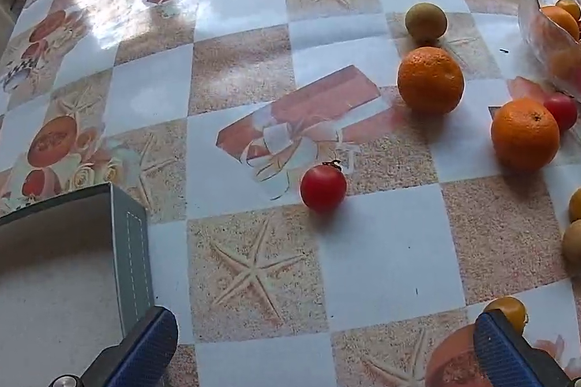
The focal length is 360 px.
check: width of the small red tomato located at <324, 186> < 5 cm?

Yep.

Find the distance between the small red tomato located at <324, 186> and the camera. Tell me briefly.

It's 16.0 cm away.

